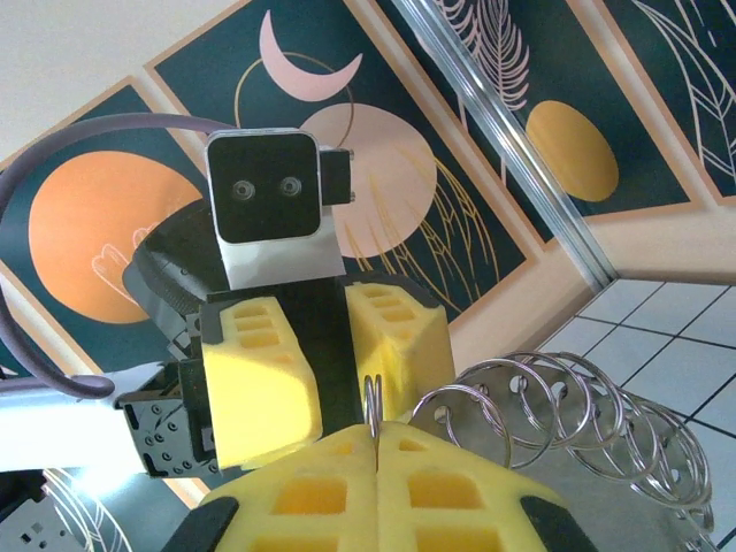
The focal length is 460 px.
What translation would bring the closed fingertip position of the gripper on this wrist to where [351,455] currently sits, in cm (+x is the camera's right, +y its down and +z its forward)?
(-0.5, -0.5, -1.7)

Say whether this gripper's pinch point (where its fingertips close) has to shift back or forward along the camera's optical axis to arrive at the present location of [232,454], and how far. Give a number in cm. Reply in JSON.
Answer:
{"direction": "forward", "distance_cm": 2.5}

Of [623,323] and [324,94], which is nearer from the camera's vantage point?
[623,323]

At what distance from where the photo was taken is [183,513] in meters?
0.723

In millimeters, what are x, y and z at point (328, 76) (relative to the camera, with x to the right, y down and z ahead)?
(-64, -330, 732)

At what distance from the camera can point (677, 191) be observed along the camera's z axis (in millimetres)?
572

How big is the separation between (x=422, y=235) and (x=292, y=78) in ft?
1.077

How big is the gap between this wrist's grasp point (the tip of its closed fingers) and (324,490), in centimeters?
2.3

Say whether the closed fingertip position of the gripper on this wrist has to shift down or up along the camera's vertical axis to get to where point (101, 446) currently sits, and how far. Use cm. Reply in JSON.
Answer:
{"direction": "down", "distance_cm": 7.1}

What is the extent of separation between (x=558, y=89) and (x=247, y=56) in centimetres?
46.8

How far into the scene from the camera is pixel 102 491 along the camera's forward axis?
2.302 ft

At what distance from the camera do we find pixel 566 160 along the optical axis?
714 mm

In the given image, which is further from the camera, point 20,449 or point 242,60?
point 242,60

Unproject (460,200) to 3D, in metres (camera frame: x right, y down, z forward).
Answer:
(0.159, -0.137, 0.779)

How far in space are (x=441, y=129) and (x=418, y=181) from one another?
9.7 cm

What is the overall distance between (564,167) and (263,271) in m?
0.677

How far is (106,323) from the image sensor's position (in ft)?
2.264

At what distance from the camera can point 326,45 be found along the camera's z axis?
0.728 m

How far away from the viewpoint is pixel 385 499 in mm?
63

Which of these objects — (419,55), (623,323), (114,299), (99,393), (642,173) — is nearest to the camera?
(99,393)

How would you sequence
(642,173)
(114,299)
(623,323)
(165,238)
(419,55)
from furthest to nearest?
(419,55) → (114,299) → (623,323) → (642,173) → (165,238)

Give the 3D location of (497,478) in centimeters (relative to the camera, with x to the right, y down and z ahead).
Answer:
(1.9, 3.0, 6.8)

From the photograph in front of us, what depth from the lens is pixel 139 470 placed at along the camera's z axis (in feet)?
0.924

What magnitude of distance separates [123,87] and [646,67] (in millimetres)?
699

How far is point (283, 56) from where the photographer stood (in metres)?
0.717

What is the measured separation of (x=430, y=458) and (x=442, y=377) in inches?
2.31

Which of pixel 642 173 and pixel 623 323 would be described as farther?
pixel 623 323
